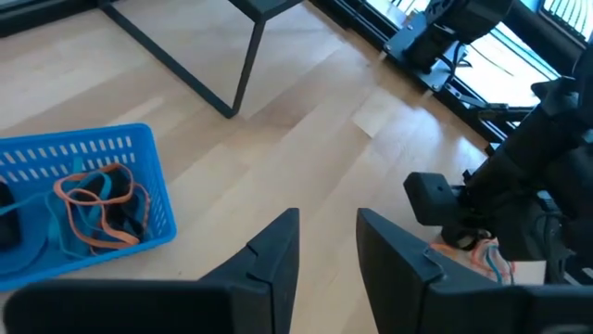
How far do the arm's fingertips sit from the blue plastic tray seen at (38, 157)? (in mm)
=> 269 mm
